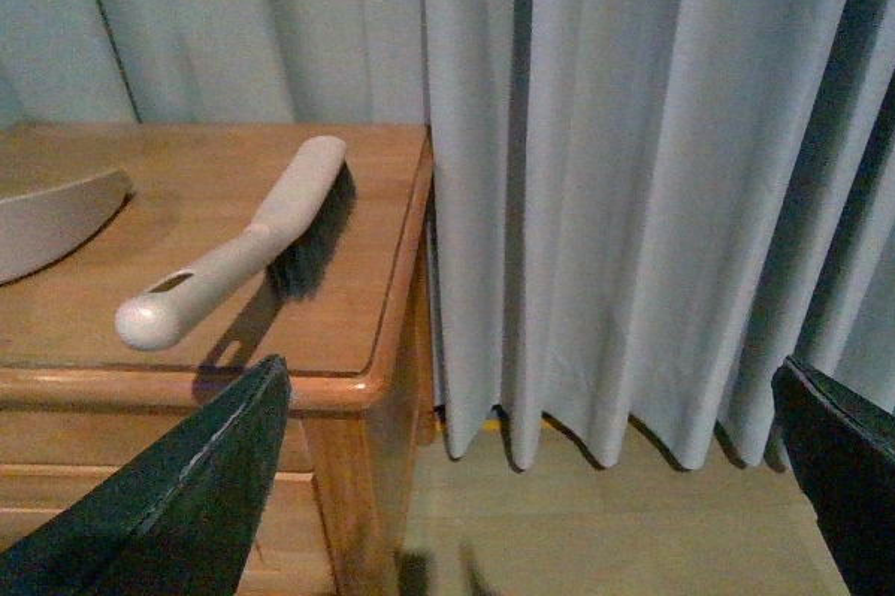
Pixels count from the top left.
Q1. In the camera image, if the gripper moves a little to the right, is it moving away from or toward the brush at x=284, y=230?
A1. Away from

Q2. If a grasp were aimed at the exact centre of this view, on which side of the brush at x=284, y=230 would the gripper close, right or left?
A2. Right

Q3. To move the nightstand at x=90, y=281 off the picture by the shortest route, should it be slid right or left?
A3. Left

